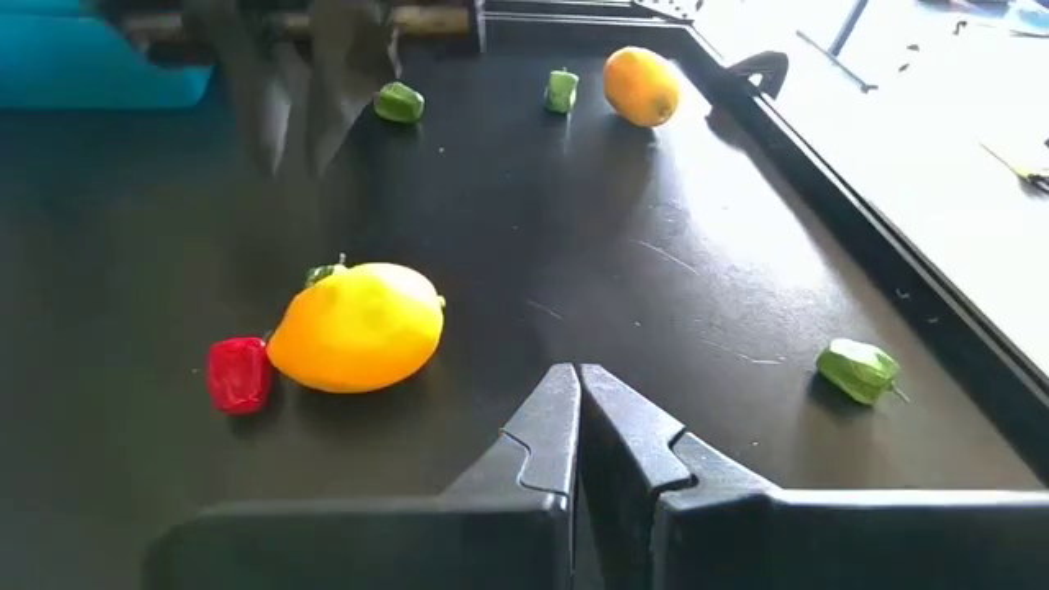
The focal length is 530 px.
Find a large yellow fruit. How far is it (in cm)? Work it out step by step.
Location: (354, 338)
Edges: (277, 327), (441, 327)
Size in the image = 441 - 277 = 164 px
Real size ≈ 7.2 cm
Depth = focal length · real size / size in the image = 530 · 7.2 / 164 = 23.3 cm
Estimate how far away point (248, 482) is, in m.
0.23
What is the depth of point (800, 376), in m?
0.30
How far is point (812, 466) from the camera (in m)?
0.27
